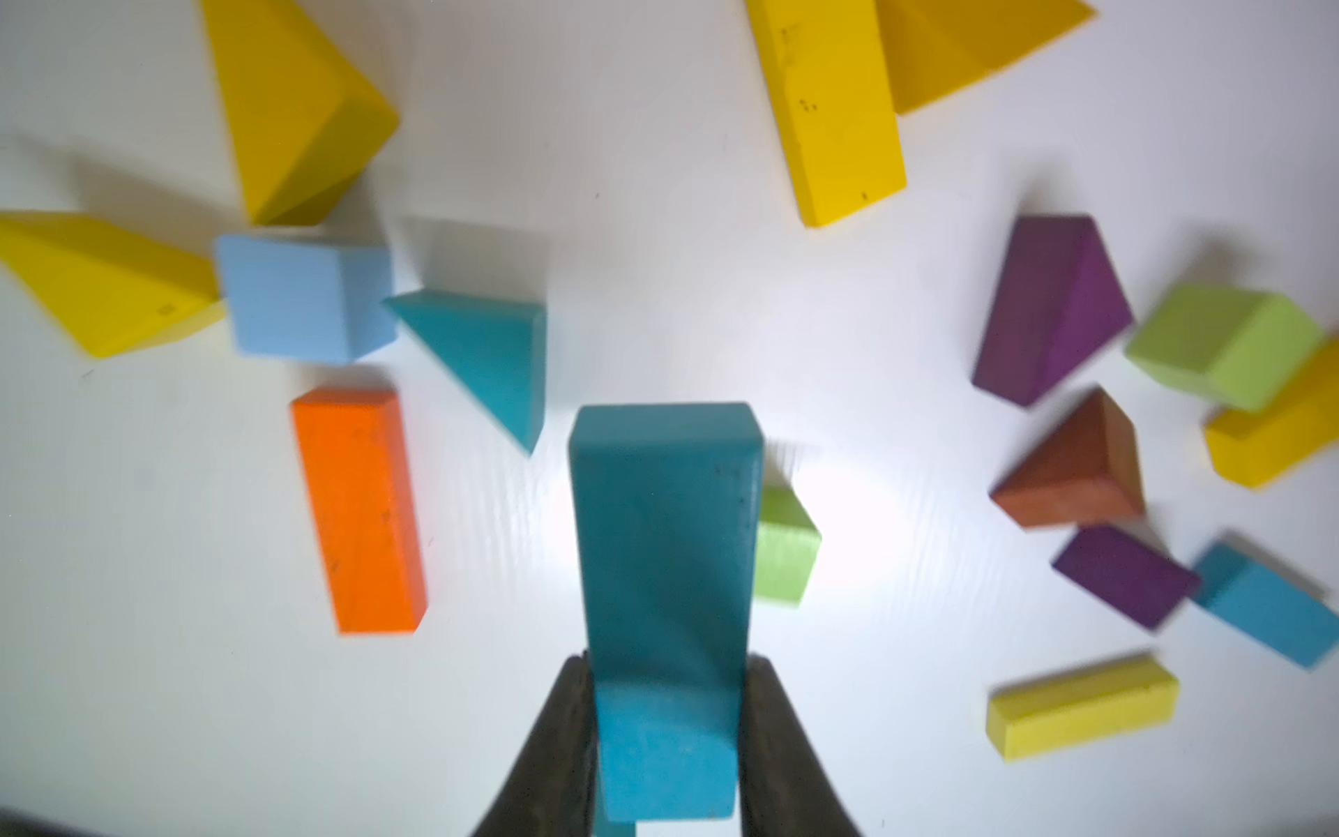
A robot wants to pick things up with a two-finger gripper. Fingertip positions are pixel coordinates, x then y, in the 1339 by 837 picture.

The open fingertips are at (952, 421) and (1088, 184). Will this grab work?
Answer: Yes

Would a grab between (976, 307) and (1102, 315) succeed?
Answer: Yes

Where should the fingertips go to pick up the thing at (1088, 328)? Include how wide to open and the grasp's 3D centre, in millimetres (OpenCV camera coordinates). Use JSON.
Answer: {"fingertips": [[1011, 410], [1062, 188]], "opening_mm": 73, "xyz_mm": [130, -36, 166]}

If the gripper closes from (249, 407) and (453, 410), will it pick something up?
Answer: Yes

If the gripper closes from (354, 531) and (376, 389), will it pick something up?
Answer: No

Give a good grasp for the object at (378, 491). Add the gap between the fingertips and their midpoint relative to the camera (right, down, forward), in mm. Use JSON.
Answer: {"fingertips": [[298, 512], [442, 511]], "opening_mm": 51, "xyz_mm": [-111, 33, 174]}

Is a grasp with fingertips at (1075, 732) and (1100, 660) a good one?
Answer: Yes

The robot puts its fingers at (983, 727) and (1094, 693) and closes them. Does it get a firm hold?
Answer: No

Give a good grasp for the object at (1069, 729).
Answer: [[1076, 749], [1098, 640]]

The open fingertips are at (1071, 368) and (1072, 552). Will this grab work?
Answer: Yes

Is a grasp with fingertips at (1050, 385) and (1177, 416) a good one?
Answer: No

